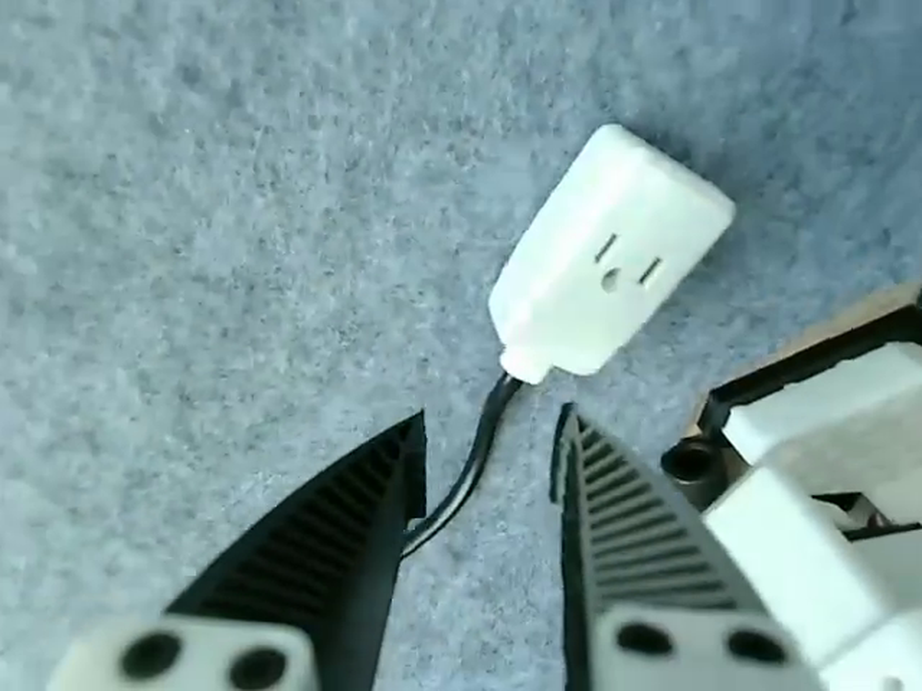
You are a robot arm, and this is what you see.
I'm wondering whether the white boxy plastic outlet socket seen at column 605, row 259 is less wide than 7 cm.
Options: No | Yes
Yes
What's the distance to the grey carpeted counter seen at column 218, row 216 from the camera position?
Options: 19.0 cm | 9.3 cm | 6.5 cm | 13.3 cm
13.3 cm
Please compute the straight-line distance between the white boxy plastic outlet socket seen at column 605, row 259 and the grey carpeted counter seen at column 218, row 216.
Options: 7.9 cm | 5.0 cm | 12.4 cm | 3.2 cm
7.9 cm
